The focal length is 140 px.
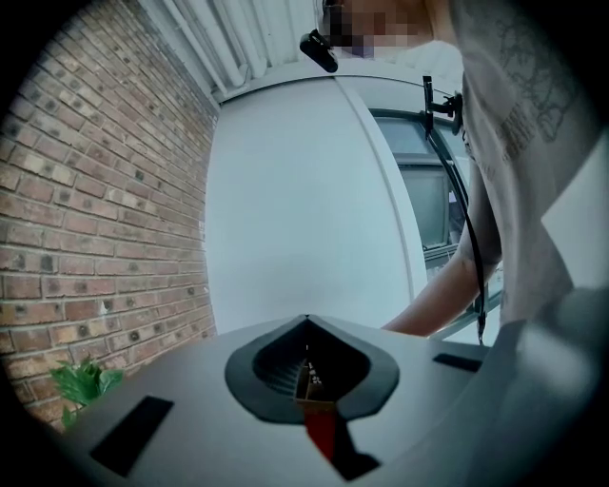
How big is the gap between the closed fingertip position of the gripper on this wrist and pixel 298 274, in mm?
562

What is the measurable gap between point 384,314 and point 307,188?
741 mm

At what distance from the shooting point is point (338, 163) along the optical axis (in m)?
0.720

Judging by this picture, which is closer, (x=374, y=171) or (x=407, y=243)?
(x=407, y=243)

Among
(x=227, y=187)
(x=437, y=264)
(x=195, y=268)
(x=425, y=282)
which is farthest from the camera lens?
(x=437, y=264)

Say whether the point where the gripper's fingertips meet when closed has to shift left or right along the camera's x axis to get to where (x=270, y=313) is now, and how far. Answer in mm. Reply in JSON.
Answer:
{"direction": "left", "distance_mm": 175}

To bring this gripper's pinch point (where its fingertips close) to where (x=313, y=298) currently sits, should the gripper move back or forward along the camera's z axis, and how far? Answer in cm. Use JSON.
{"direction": "forward", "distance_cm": 53.5}

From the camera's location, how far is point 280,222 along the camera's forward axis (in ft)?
2.297

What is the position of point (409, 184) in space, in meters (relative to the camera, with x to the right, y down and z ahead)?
(0.942, -0.538, 1.073)

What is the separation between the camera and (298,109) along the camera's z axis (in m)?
0.796

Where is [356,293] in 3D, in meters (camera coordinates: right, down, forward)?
(0.240, 0.234, 0.633)

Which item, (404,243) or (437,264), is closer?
(404,243)

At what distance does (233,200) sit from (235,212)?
0.078m

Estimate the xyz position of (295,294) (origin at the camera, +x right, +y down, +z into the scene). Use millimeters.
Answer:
(-45, 239, 653)

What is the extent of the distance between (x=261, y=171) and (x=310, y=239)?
0.480m

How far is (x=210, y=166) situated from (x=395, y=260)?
1.228 m

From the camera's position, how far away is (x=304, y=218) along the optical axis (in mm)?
694

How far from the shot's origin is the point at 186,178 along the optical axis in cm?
67.8

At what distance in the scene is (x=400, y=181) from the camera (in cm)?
67.2

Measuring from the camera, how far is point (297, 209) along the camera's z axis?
0.702m

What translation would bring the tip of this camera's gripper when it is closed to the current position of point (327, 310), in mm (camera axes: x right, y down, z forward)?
(99, 261, 523)

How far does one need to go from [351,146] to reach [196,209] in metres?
1.001

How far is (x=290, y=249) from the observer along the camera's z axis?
26.76 inches

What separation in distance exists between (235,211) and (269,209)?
0.198m

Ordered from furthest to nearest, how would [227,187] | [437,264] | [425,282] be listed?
[437,264]
[227,187]
[425,282]

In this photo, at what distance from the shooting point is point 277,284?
664mm
